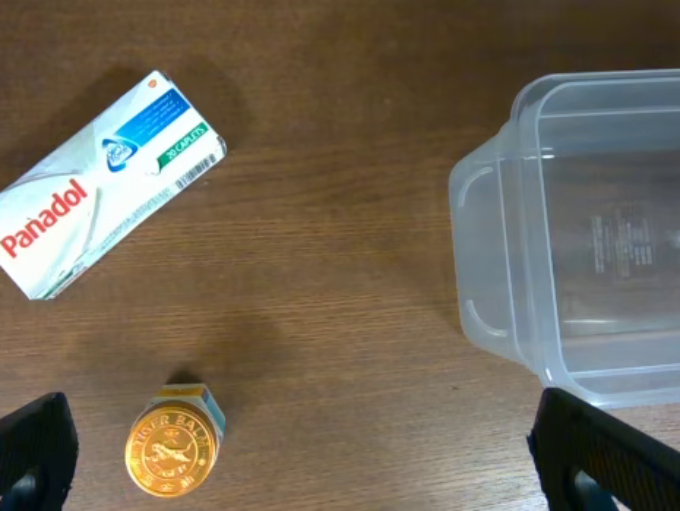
1. relative to the small gold-lidded jar at <176, 438>, is the white Panadol box at <54, 220> left or right in the picture?
left
2. In this photo, would you say the white Panadol box at <54, 220> is down or up from the small gold-lidded jar at <176, 438>?
up
